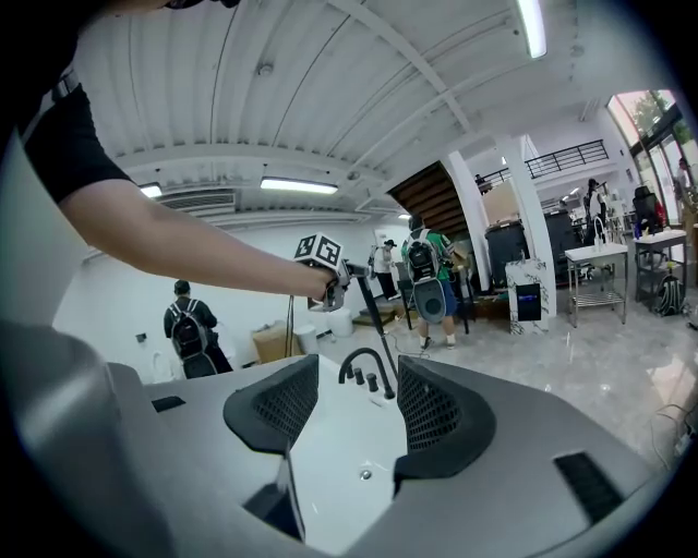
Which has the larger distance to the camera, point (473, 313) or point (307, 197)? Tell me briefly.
point (307, 197)
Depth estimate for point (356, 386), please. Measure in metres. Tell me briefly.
0.79 metres from the camera.
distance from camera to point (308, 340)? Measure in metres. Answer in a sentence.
The camera is 2.61 metres from point (308, 340).
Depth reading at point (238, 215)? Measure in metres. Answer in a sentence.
I'd say 2.22 metres.
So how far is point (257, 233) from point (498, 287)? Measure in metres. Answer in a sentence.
They're about 4.27 metres apart.
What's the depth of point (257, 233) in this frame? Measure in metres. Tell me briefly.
Depth: 2.82 metres.
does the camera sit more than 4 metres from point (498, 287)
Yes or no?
no
